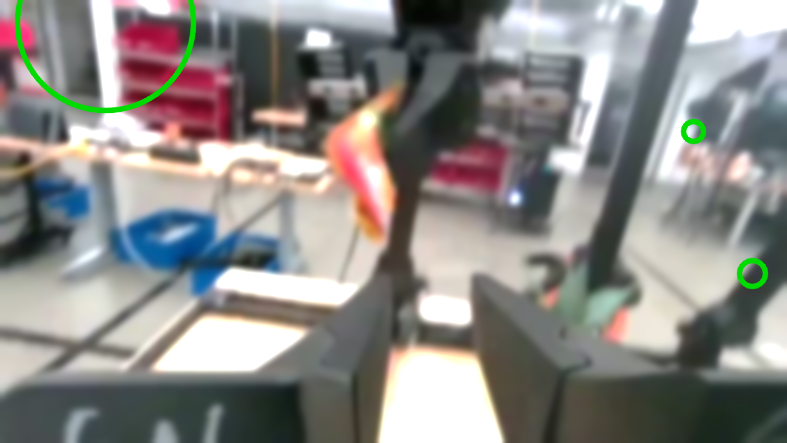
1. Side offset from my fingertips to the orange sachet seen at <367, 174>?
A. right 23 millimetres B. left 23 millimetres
B.
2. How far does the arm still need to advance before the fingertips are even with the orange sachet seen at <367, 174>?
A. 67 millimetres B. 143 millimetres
A.
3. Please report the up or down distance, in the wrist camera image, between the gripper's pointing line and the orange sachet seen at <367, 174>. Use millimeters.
Up 19 millimetres
